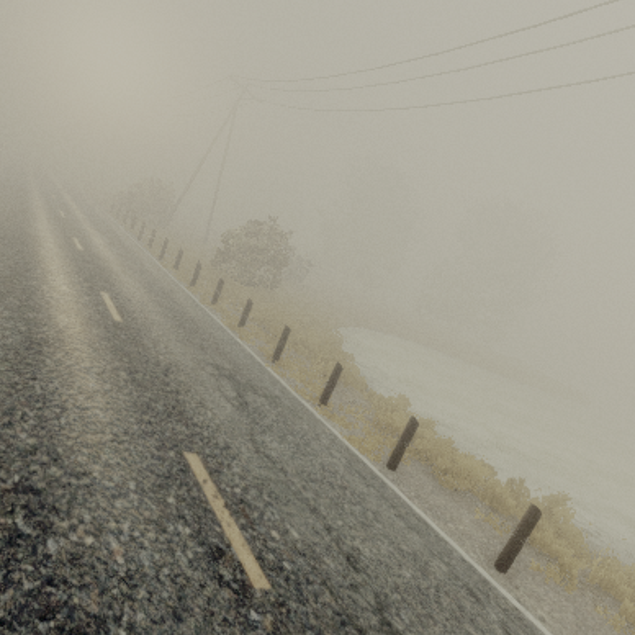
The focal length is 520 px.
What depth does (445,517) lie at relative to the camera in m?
8.32

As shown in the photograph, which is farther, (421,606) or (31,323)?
(31,323)

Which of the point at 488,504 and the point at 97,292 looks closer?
the point at 488,504

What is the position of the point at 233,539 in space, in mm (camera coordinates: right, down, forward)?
(-805, 2114, 4689)

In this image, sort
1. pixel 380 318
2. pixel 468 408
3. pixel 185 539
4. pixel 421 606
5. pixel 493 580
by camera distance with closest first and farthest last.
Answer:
1. pixel 185 539
2. pixel 421 606
3. pixel 493 580
4. pixel 468 408
5. pixel 380 318

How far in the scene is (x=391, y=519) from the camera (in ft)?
22.5

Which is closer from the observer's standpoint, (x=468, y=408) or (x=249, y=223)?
(x=468, y=408)

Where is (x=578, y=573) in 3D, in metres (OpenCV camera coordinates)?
(4.10, 4.12, 8.47)

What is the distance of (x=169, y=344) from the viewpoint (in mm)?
10197

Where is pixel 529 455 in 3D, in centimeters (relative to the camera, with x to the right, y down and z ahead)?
(682, 464, 1768)

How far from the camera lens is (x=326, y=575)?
4814 millimetres

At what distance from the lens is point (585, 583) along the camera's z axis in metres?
8.18

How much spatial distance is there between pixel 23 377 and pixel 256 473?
125 inches

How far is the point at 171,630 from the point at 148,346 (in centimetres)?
672

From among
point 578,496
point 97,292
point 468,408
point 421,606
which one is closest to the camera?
point 421,606

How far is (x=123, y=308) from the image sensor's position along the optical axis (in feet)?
37.4

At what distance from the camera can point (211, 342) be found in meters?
12.0

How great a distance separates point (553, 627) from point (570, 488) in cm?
1017

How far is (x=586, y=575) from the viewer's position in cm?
856
